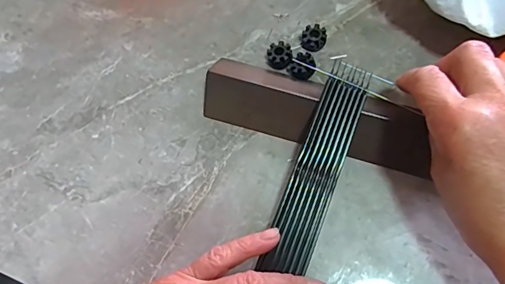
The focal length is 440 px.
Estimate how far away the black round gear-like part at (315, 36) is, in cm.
34.2
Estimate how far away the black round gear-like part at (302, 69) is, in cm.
33.4
